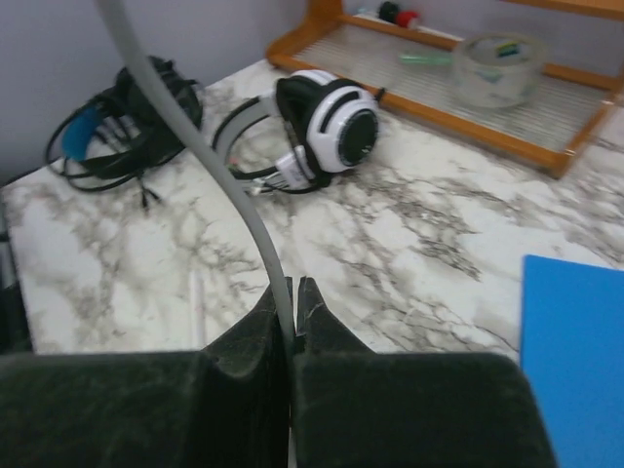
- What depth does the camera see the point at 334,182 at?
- 0.464 m.
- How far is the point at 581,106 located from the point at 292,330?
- Around 0.541 m, point to point.
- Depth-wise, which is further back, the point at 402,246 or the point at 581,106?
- The point at 581,106 is further.
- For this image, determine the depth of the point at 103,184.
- Estimated at 0.530 m.
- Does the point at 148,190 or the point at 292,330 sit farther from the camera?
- Farther: the point at 148,190
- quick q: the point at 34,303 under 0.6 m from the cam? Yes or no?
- Yes.
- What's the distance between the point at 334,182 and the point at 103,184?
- Estimated: 0.326 m.
